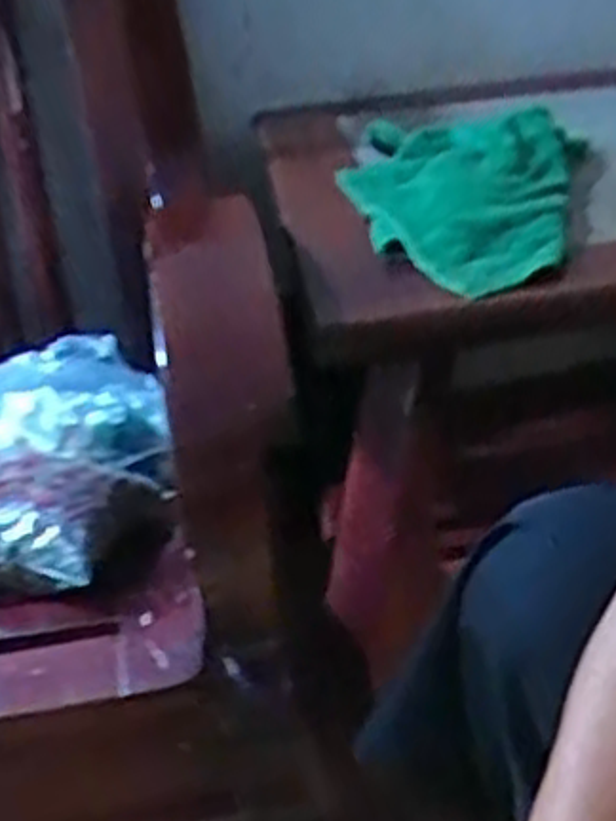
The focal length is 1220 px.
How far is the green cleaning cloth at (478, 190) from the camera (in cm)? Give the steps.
Opposite edges: (335, 179), (575, 179)
Real size ~ 16.8 cm
Size in pixels = 575 - 335 = 240 px
Depth = focal length * real size / size in pixels = 1220 * 16.8 / 240 = 85.4 cm
